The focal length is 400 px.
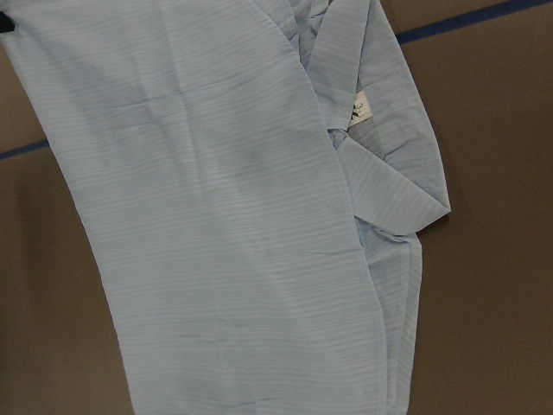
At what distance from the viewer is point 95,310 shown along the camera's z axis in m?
0.499

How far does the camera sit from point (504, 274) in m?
0.309

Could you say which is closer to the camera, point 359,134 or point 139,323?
point 359,134

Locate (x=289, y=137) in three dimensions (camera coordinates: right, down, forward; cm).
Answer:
(1.2, -6.5, 37.5)

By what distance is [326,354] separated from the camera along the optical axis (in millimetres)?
360

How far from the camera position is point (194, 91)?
40.1 centimetres

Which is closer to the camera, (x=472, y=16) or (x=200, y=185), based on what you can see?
(x=472, y=16)

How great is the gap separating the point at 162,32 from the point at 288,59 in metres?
0.138

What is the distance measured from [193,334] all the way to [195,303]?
0.033 meters

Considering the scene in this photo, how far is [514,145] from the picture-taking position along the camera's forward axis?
0.304m

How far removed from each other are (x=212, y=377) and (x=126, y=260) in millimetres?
161

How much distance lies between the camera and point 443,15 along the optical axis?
324 millimetres

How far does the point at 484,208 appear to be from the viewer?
31.4cm

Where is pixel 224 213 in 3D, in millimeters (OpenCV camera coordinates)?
(-53, 7, 394)

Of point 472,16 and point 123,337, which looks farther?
point 123,337

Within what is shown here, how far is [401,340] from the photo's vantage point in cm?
34.1

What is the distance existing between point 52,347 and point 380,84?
1.734 ft

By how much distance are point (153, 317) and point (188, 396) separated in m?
0.091

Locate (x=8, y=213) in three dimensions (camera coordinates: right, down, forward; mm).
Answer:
(-388, 11, 574)

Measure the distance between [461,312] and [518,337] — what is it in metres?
0.043

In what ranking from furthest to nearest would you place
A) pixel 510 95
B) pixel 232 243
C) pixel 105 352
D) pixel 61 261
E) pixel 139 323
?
1. pixel 61 261
2. pixel 105 352
3. pixel 139 323
4. pixel 232 243
5. pixel 510 95

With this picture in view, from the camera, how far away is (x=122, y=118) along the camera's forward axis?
1.439 ft

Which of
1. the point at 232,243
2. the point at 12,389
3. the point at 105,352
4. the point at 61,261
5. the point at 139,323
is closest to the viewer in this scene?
the point at 232,243
